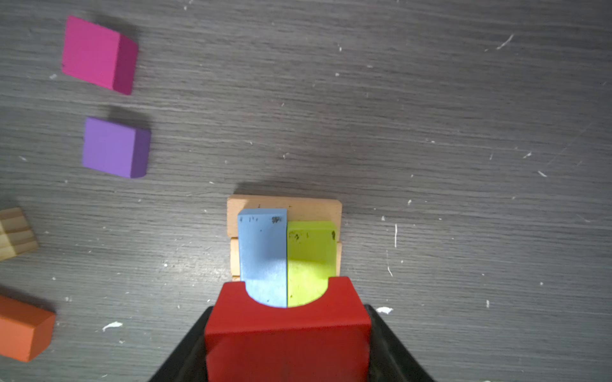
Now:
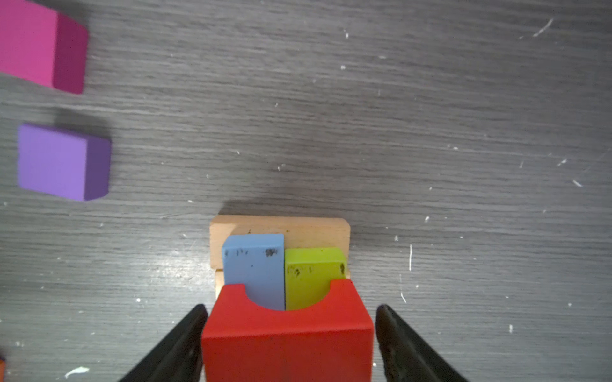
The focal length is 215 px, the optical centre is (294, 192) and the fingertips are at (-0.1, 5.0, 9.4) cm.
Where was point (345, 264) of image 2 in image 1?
[336, 232]
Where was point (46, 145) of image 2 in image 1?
[105, 133]
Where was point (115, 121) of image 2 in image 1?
[154, 116]
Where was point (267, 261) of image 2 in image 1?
[273, 227]
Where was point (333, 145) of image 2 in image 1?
[329, 138]
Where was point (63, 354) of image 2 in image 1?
[102, 310]
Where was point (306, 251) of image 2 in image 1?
[304, 223]
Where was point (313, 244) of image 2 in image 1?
[310, 218]
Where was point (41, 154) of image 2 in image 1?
[102, 141]
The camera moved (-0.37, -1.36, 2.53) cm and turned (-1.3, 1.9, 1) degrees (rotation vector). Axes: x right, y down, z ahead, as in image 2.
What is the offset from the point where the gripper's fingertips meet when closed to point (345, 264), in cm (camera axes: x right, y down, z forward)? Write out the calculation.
In image 1: (336, 232)
Lens distortion: small
With the camera's turn undone = (336, 232) rotated by (1.3, -1.9, -1) degrees = (329, 226)
Shift in y = 226 - 264 = -38 px
Pixels from centre = 226 - 192 = 34 px
Depth = (focal length * move down - pixels from centre * move ahead) / shift = (215 * (-1.36) - 34 * 2.53) / (-38) = (-292.4 - 86.02) / (-38) = -378.42 / (-38) = 10.0 cm
Right of the camera ≈ 2.4 cm
Down from the camera ≈ 3.1 cm
From the fingertips = (right, down, depth) - fingertips = (2.4, 3.1, 10.0) - (-0.1, 5.0, 9.4) = (2.5, -1.9, 0.6) cm
Between the fingers? maybe
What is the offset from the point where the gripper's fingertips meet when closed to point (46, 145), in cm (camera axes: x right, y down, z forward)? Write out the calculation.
In image 1: (105, 133)
Lens distortion: small
With the camera's turn undone = (105, 133) rotated by (1.3, -1.9, -1) degrees = (90, 129)
Shift in x = 90 - 46 = 44 px
Pixels from centre = 90 - 294 = -204 px
Depth = (focal length * move right - pixels from centre * move ahead) / shift = (215 * (-0.37) - (-204) * 2.53) / 44 = (-79.55 - (-516.12)) / 44 = 436.57 / 44 = 9.9 cm
Right of the camera = (x - centre x) * depth / focal length = (46 - 294) * 9.9 / 215 = -11.4 cm
Down from the camera = (y - centre y) * depth / focal length = (145 - 192) * 9.9 / 215 = -2.2 cm
From the fingertips = (right, down, depth) - fingertips = (-11.4, -2.2, 9.9) - (-0.1, 5.0, 9.4) = (-11.3, -7.2, 0.5) cm
Between the fingers? no
